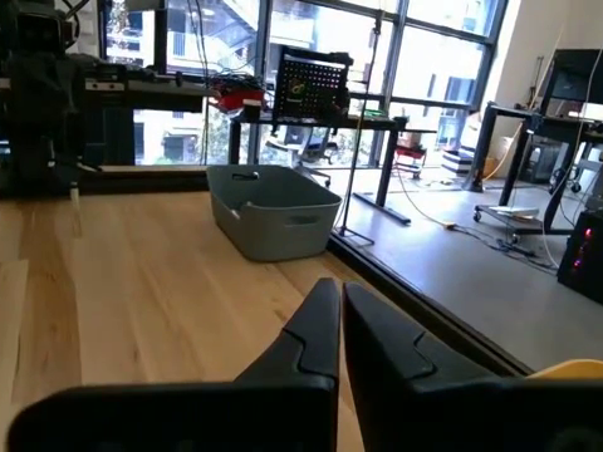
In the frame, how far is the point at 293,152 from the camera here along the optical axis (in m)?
3.91

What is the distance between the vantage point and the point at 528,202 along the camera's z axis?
3.94 m

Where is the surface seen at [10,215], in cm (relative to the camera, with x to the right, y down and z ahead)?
(-40.4, -1.5, 56.8)

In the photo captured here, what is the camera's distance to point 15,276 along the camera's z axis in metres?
0.43

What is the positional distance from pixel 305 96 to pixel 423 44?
277.7 centimetres

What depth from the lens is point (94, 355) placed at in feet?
1.10

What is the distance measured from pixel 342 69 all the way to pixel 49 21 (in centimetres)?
230.0

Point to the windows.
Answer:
[196,45]

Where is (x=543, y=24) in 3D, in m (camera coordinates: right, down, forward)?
(2.725, -2.273, 4.486)

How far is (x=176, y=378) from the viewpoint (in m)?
0.32

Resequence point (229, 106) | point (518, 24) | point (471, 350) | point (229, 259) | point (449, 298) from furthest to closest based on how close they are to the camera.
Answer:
point (518, 24), point (229, 106), point (449, 298), point (229, 259), point (471, 350)

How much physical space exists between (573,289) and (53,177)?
9.938ft

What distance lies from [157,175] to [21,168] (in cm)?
22.1

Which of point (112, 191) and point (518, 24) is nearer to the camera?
point (112, 191)

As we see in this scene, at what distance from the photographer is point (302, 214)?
511 millimetres

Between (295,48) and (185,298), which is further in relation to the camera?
(295,48)

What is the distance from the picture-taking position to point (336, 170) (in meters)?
4.13

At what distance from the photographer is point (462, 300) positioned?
2323 millimetres
